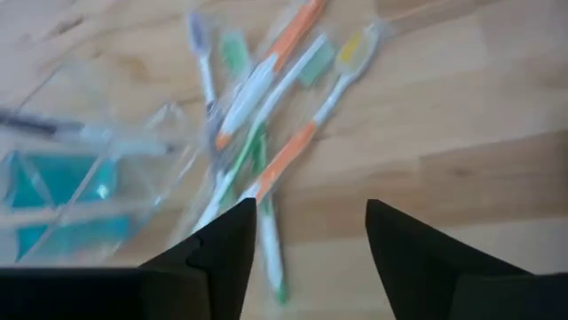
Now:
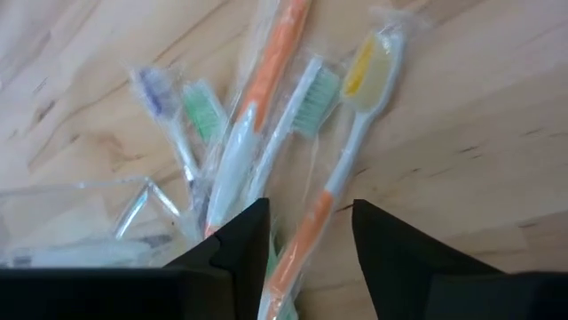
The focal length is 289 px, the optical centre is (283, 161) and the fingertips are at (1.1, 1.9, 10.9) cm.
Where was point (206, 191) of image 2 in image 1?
[223, 112]
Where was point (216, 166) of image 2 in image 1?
[236, 93]
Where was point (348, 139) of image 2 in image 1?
[333, 90]
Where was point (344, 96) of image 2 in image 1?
[337, 62]
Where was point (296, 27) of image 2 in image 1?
[315, 11]
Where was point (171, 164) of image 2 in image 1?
[193, 90]
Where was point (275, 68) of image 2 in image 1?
[296, 34]
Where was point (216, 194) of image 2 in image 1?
[235, 111]
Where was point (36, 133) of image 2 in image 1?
[54, 43]
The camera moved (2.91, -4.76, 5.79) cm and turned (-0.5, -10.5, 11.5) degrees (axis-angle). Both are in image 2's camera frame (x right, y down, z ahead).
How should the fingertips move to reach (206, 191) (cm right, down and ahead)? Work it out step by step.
Match in image 1: (223, 112)
Lens distortion: small
Corrected for the turn = (223, 112) rotated by (0.5, 10.5, -11.5) degrees = (268, 118)
Parallax in y = 118 - 191 = -73 px
Pixels from centre = 118 - 161 = -43 px
Depth = (focal length * move down - pixels from centre * move ahead) / parallax = (289 * (-4.76) - (-43) * 5.79) / (-73) = (-1375.64 - (-248.97)) / (-73) = -1126.67 / (-73) = 15.4 cm
Right of the camera = (x - centre x) * depth / focal length = (206 - 283) * 15.4 / 289 = -4.1 cm
Down from the camera = (y - centre y) * depth / focal length = (191 - 161) * 15.4 / 289 = 1.6 cm
From the fingertips = (right, down, depth) - fingertips = (-4.1, 1.6, 15.4) - (1.1, 1.9, 10.9) = (-5.2, -0.3, 4.5) cm
Between the fingers? no
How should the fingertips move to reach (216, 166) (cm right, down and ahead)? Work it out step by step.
Match in image 1: (236, 93)
Lens distortion: small
Corrected for the turn = (236, 93) rotated by (0.5, 10.5, -11.5) degrees = (276, 97)
Parallax in y = 97 - 166 = -69 px
Pixels from centre = 97 - 161 = -64 px
Depth = (focal length * move down - pixels from centre * move ahead) / parallax = (289 * (-4.76) - (-64) * 5.79) / (-69) = (-1375.64 - (-370.56)) / (-69) = -1005.08 / (-69) = 14.6 cm
Right of the camera = (x - centre x) * depth / focal length = (216 - 283) * 14.6 / 289 = -3.4 cm
Down from the camera = (y - centre y) * depth / focal length = (166 - 161) * 14.6 / 289 = 0.3 cm
From the fingertips = (right, down, depth) - fingertips = (-3.4, 0.3, 14.6) - (1.1, 1.9, 10.9) = (-4.5, -1.6, 3.7) cm
Between the fingers? no
